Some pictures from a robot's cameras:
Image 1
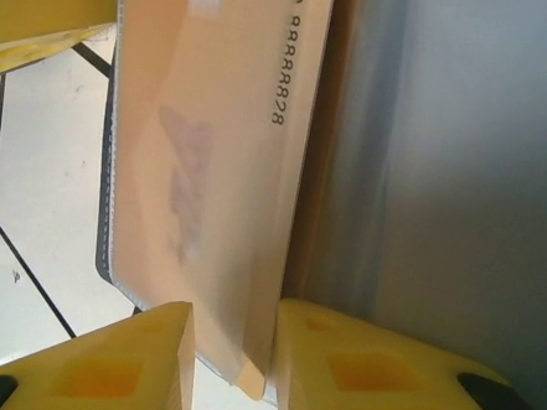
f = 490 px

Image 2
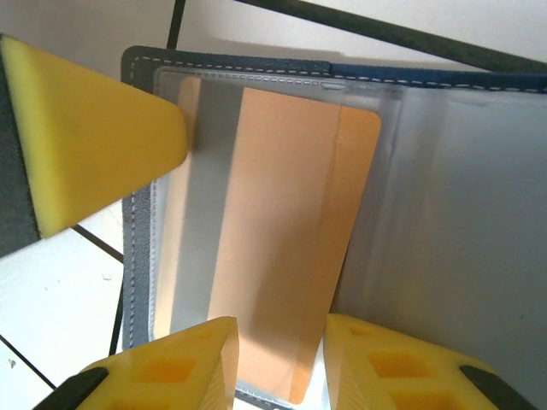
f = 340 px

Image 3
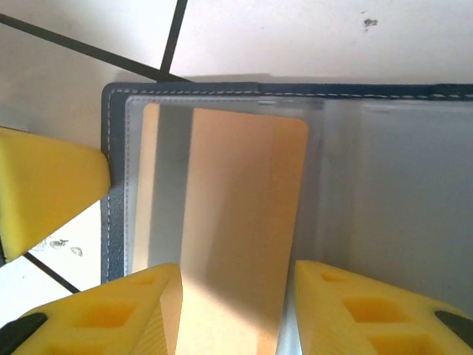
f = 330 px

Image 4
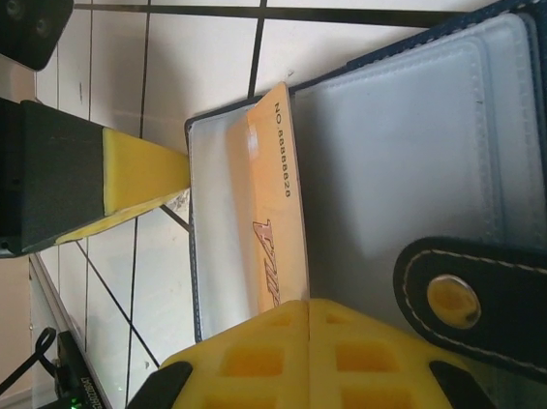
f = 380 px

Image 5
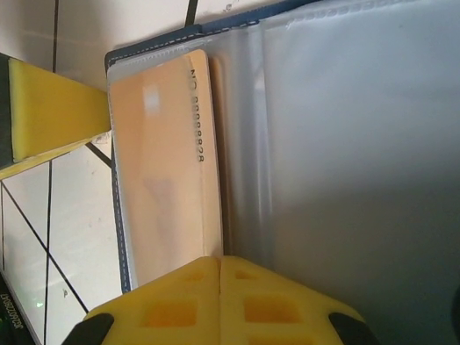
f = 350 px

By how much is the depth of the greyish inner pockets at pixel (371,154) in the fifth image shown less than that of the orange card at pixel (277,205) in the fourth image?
28 millimeters.
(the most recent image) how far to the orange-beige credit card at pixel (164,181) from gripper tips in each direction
17 millimeters left, 13 millimeters up, 27 millimeters forward.
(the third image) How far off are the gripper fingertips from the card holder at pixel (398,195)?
49 millimeters.
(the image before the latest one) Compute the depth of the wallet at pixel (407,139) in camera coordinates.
79 millimeters.
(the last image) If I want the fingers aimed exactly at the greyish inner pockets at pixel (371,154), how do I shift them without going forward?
32 millimeters right, 39 millimeters up.
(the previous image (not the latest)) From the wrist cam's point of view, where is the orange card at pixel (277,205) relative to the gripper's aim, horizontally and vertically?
8 millimeters left, 21 millimeters up.
